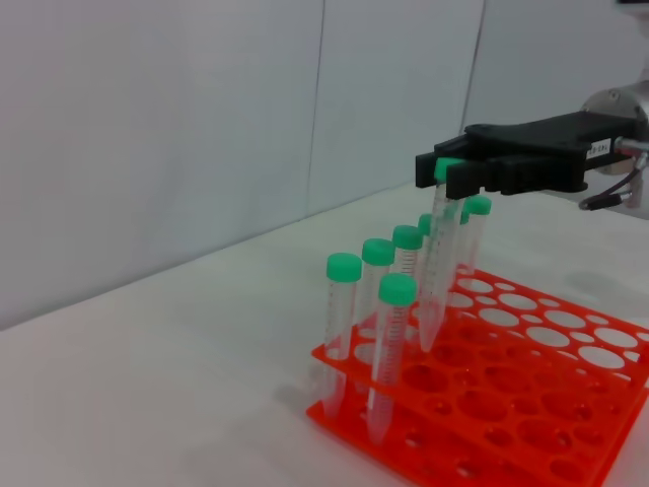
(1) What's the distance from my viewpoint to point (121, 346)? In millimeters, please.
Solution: around 465 mm
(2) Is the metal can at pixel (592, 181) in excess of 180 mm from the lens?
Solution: No metal can in view, so I can't say.
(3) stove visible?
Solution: nope
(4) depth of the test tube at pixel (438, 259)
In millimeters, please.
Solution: around 408 mm
